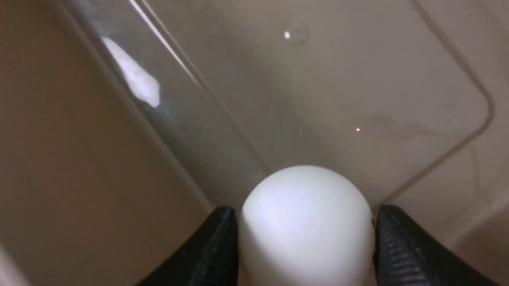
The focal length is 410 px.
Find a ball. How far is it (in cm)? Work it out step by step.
Location: (306, 228)
Edges: (238, 225), (372, 225)
Span in the image = 372 − 238 = 134 px
Real span ≈ 3.6 cm
Depth = focal length × real span / span in the image = 410 × 3.6 / 134 = 11.0 cm
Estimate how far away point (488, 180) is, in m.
0.181
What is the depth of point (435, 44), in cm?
18.1
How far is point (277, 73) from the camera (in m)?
0.184
